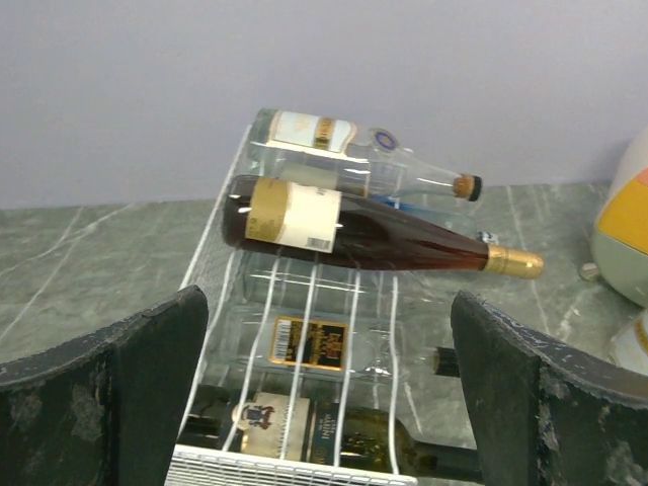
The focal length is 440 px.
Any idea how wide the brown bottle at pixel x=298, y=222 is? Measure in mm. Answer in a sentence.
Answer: The physical width of the brown bottle at pixel x=298, y=222 comes out to 63 mm.
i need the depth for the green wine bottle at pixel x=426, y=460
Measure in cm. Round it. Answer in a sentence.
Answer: From the lens, the green wine bottle at pixel x=426, y=460 is about 38 cm away.
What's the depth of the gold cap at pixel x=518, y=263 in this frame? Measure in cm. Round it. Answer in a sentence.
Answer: The gold cap at pixel x=518, y=263 is at a depth of 45 cm.
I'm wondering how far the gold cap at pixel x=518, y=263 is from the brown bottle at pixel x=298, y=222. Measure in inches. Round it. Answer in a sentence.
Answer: A straight line from the brown bottle at pixel x=298, y=222 to the gold cap at pixel x=518, y=263 would be 9 in long.
